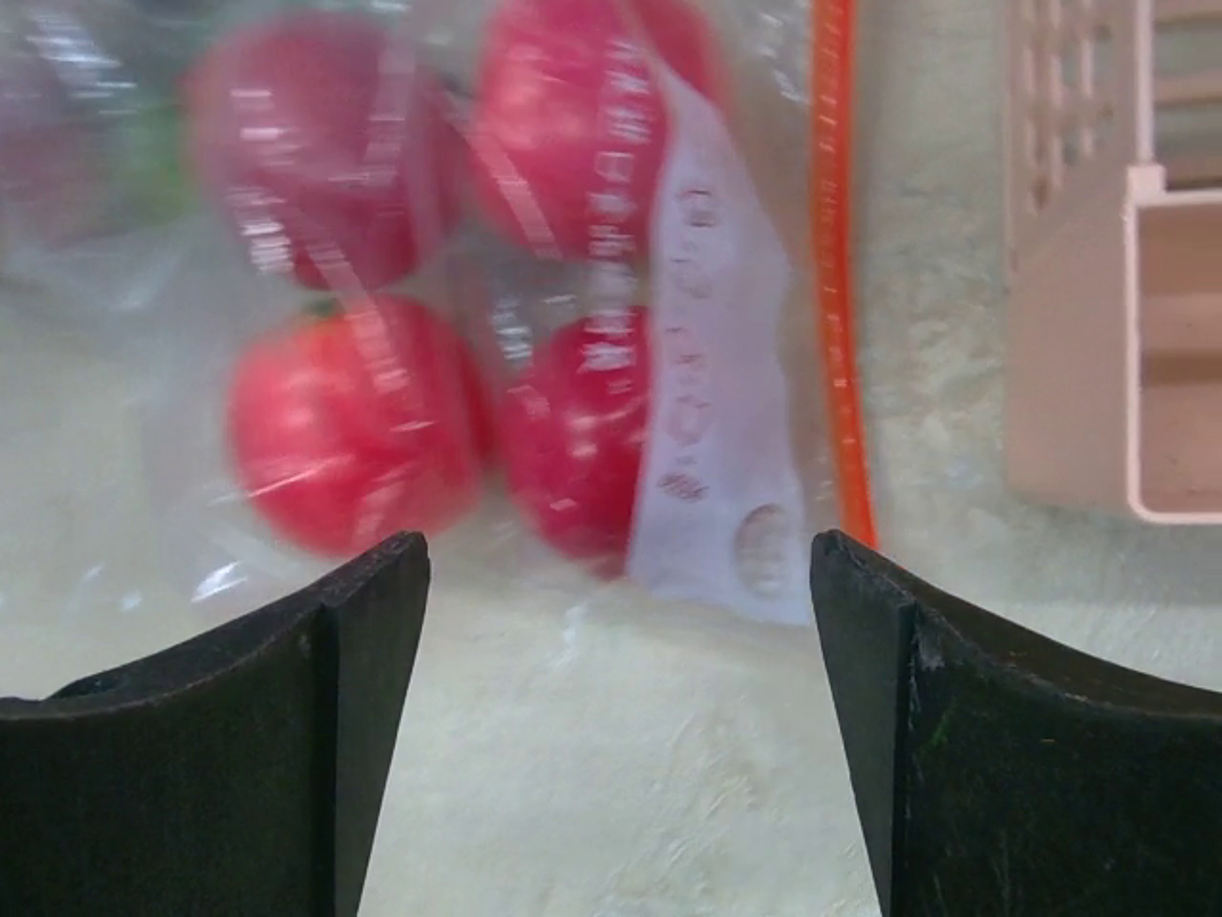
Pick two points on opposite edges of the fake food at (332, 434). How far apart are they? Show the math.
Real size ≈ 6.9 cm
Endpoints: (236, 464), (463, 395)
Size in the image = sqrt((463 - 236)^2 + (464 - 395)^2) = 237 px
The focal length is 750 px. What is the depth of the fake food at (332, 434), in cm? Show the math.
Depth = focal length * real size / size in the image = 750 * 6.9 / 237 = 21.8 cm
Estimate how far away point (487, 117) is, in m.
0.194
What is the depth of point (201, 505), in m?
0.294
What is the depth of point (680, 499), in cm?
18.8
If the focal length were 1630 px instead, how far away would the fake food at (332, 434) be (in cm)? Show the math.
Depth = focal length * real size / size in the image = 1630 * 6.9 / 237 = 47.5 cm
